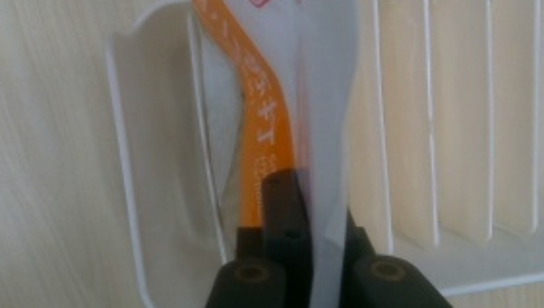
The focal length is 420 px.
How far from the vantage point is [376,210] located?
0.207 meters

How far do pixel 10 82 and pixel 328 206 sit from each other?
0.229 metres

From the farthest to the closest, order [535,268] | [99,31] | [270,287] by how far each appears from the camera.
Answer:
[99,31]
[535,268]
[270,287]

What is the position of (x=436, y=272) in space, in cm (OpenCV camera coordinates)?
(7.6, 5.5, 19.5)

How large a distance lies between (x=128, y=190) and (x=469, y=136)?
16.4 cm

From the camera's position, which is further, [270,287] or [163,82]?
[163,82]

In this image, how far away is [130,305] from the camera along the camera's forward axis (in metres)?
0.260

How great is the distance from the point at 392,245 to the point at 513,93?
0.311 feet

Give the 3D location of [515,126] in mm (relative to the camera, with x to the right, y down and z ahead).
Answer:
(120, -13, 212)

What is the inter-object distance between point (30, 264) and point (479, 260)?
0.824ft

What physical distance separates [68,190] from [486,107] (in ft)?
0.765

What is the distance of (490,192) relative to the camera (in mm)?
213

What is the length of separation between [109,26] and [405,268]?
0.221m

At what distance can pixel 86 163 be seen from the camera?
0.246m

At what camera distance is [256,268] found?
0.074 metres

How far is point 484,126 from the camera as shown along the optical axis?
21.0 cm

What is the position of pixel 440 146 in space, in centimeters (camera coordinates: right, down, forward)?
(8.5, -0.4, 21.8)

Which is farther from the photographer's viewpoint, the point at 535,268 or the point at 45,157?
the point at 45,157

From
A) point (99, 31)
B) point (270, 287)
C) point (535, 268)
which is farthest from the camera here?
point (99, 31)

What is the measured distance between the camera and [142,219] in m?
0.166

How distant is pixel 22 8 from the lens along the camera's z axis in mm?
230

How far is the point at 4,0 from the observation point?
22.8 cm
